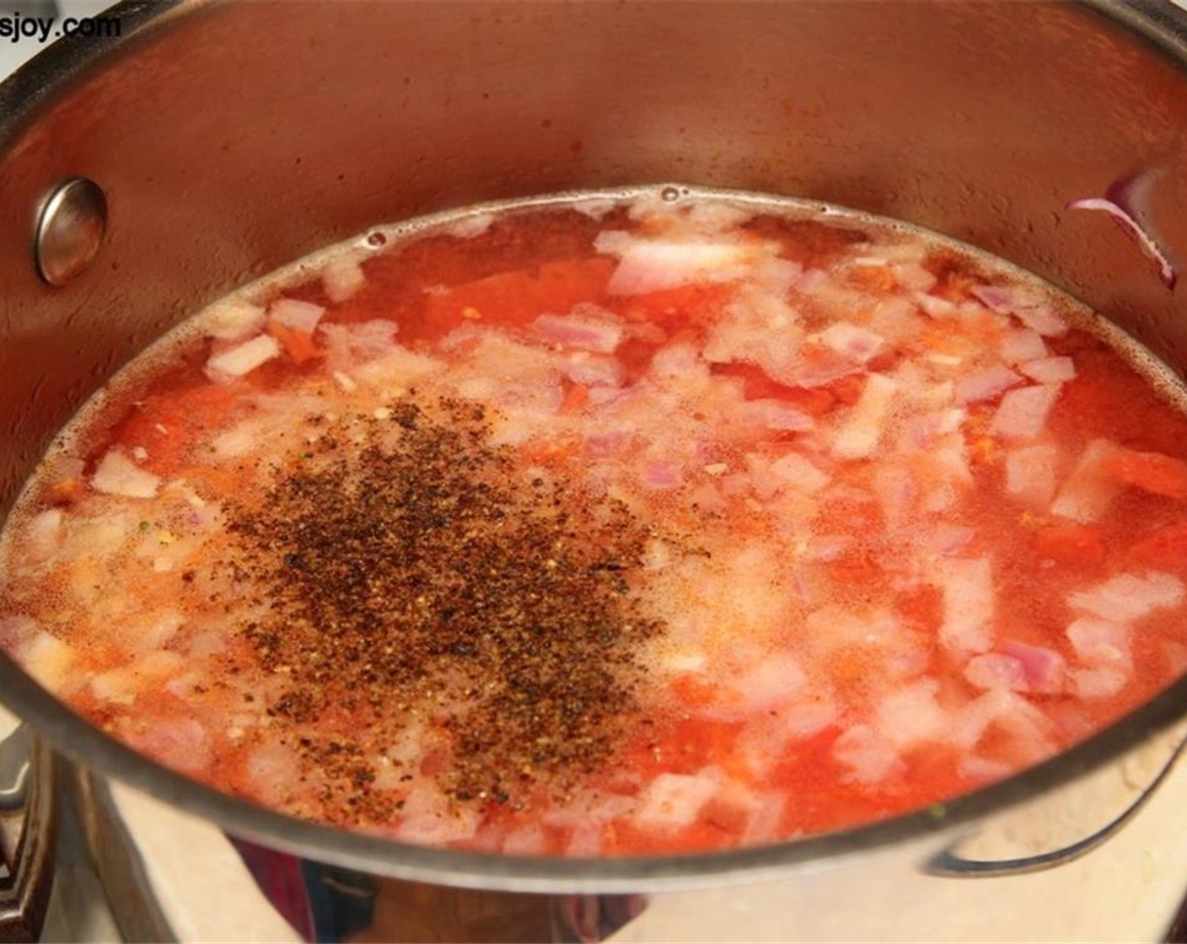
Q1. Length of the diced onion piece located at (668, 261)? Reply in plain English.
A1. My estimate is 0.04 m.

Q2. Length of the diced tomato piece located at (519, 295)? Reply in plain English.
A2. My estimate is 0.04 m.

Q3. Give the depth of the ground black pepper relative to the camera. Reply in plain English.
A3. I'd estimate 0.49 m.

